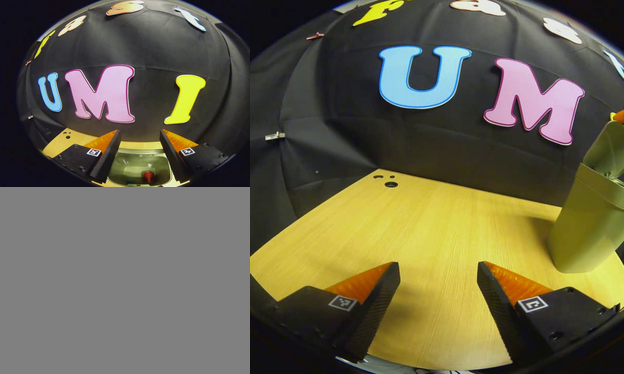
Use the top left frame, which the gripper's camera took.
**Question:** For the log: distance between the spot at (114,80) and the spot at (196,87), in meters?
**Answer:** I get 0.355 meters.

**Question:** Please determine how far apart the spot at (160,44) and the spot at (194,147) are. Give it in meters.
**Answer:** Close to 0.344 meters.

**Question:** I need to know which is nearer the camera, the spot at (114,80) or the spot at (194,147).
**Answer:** The spot at (194,147) is nearer the lens.

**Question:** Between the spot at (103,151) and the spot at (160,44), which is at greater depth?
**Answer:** The spot at (160,44), by depth.

